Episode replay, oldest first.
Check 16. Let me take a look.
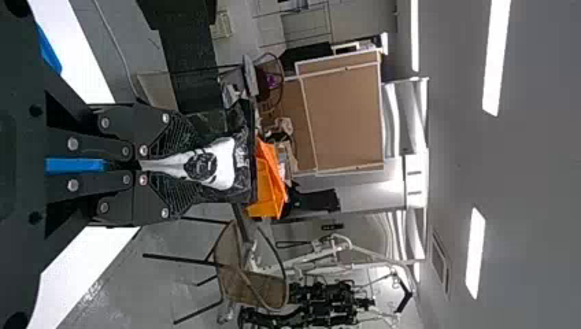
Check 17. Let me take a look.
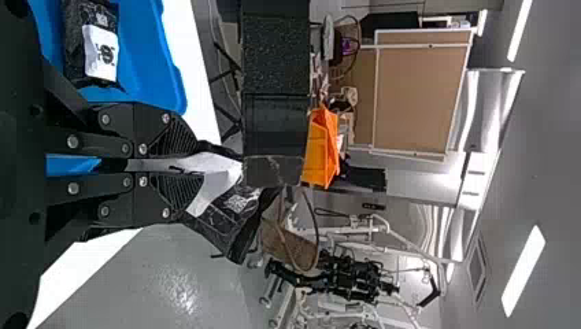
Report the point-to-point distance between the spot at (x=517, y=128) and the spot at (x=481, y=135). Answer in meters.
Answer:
0.39
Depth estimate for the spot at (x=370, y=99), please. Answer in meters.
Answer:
3.33
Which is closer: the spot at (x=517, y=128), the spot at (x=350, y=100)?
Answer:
spot at (x=350, y=100)
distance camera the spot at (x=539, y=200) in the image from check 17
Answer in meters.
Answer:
3.03
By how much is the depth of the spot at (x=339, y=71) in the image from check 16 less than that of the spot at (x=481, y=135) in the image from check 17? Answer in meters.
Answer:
0.66
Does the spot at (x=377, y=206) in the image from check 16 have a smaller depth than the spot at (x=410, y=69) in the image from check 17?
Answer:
no
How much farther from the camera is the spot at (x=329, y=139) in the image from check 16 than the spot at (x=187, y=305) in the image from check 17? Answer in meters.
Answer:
1.55
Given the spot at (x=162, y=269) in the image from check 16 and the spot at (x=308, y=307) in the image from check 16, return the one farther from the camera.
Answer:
spot at (x=308, y=307) in the image from check 16
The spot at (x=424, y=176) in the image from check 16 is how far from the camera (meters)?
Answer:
4.51
